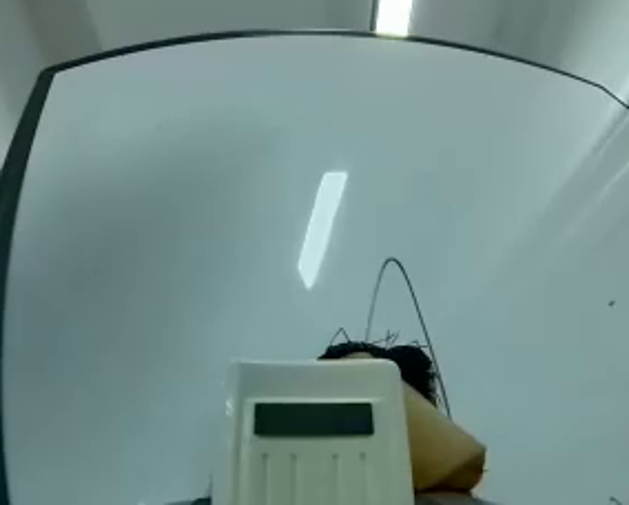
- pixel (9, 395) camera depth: 105 mm.
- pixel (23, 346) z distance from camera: 123 mm.
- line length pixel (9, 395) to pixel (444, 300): 214 mm.
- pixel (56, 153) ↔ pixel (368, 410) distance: 311 mm.
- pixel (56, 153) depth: 245 mm.
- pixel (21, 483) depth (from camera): 80 mm.
